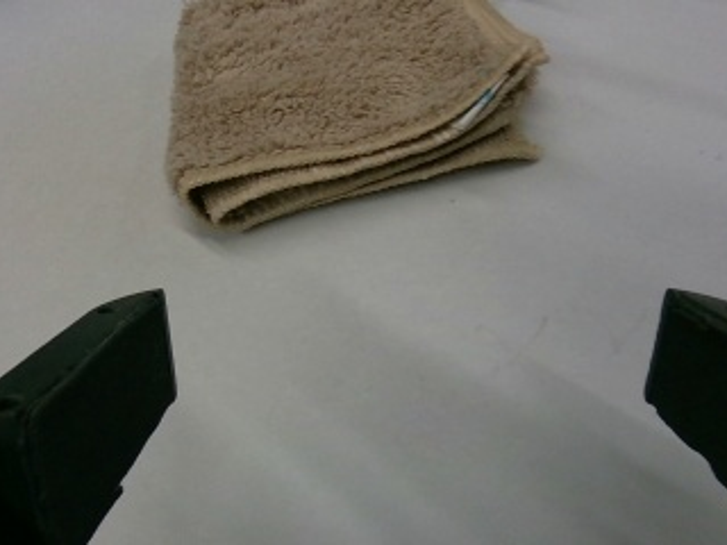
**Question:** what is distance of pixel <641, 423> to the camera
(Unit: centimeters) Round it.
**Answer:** 12 centimeters

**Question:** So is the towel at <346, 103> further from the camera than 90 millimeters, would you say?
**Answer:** Yes

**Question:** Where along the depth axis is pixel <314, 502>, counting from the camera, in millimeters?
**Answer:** 119 millimeters

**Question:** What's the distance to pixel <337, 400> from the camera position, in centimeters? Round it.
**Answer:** 13 centimeters

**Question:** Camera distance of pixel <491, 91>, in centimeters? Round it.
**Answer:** 15 centimeters

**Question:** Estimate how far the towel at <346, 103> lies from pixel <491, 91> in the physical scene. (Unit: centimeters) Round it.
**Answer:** 5 centimeters

